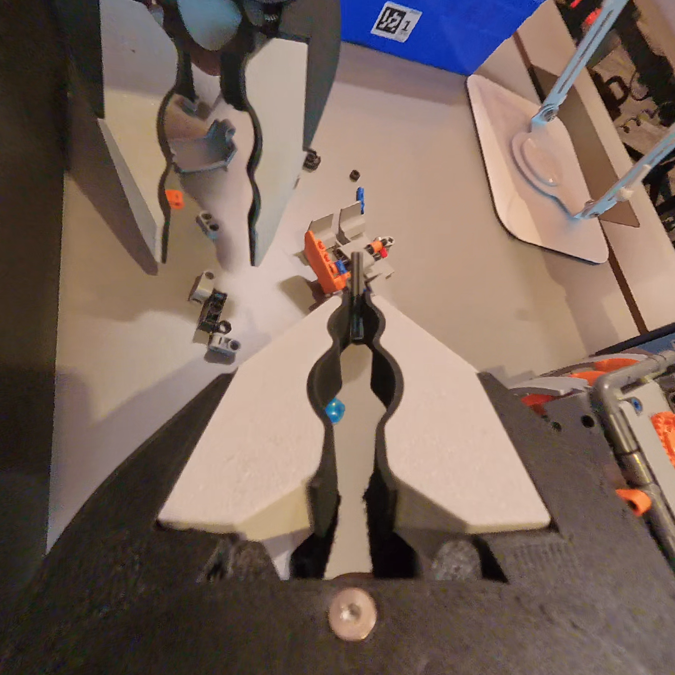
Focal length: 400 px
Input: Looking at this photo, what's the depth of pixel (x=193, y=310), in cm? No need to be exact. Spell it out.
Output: twenty-three centimetres
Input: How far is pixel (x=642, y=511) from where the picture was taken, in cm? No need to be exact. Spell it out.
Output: fifteen centimetres
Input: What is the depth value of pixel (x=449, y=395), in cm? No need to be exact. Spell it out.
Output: nine centimetres
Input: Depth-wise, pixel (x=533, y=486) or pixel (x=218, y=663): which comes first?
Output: pixel (x=218, y=663)
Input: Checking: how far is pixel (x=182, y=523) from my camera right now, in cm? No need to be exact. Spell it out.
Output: seven centimetres
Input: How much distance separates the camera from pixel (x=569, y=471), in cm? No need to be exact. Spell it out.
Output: seven centimetres
